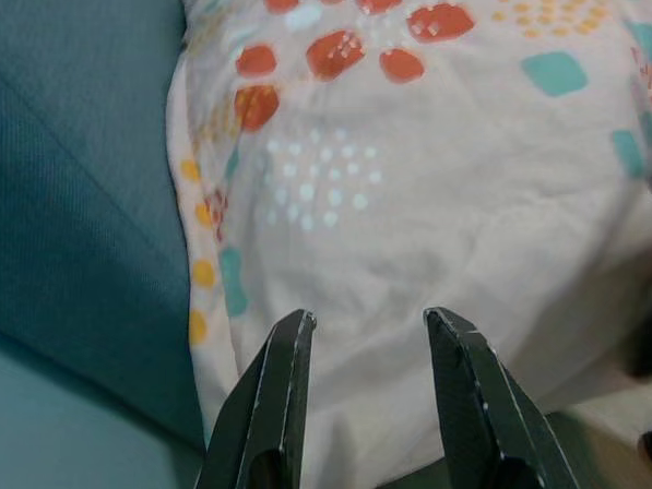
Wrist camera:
The surface at [46, 133] sits 15.3 cm from the camera.
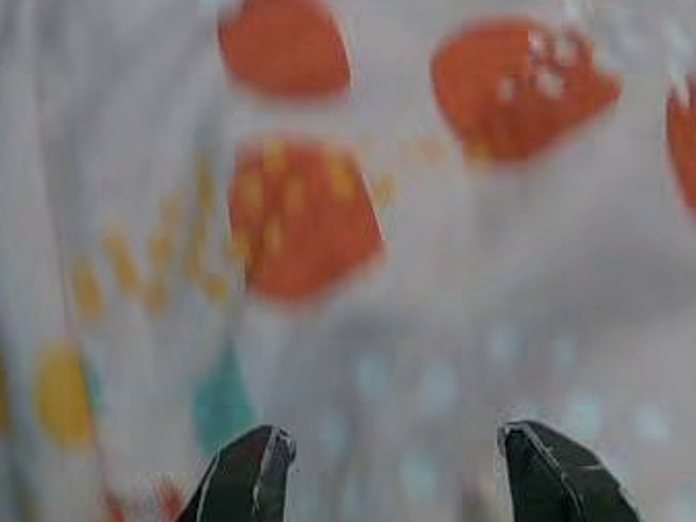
The surface at [216, 131] sits 16.9 cm from the camera.
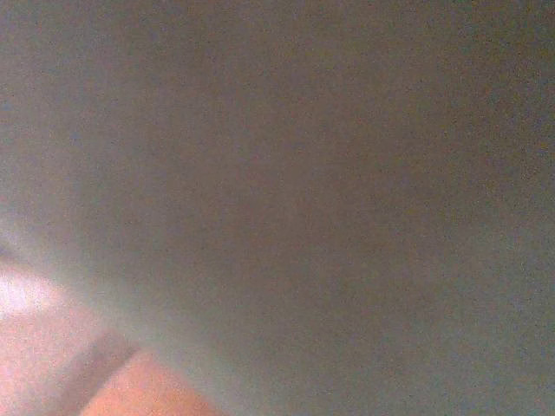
The surface at [133, 308] sits 6.0 cm from the camera.
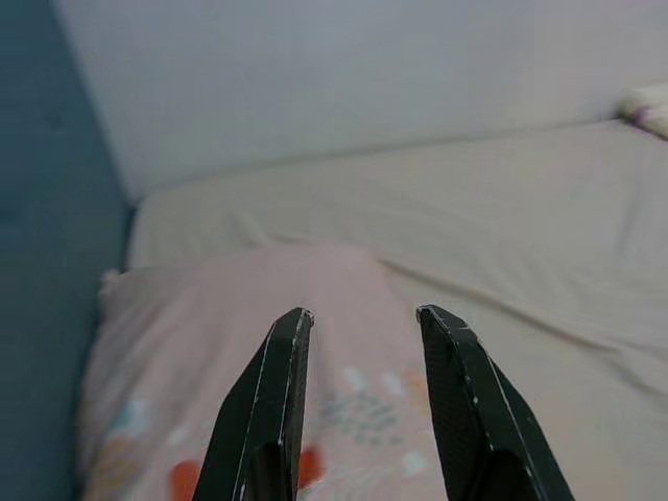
The surface at [398, 165] sits 88.6 cm from the camera.
